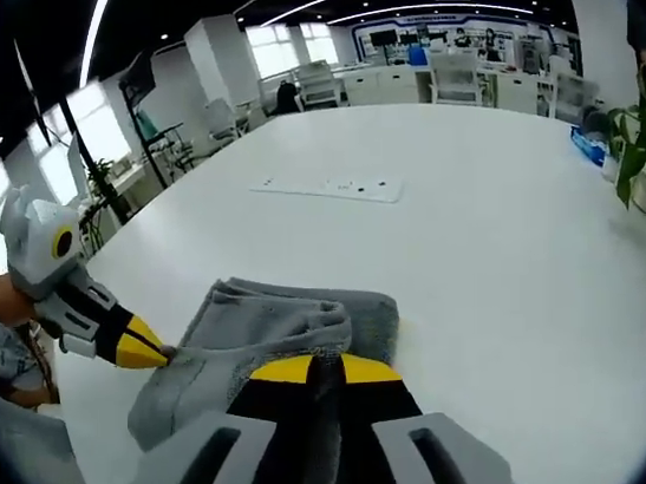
**How far away does pixel (217, 106) sit from the point where this was shot in millimeters?**
2870 millimeters

**I'd like to know the distance between the power strip at (330, 188) and the table at (495, 228). Use millimeters.**
253 millimeters

**What's farther from the viewpoint: pixel (115, 267) or pixel (379, 85)?**
pixel (379, 85)

**Which sits closer to the camera, the table at (495, 228) or the towel at (271, 318), in this frame?**
the towel

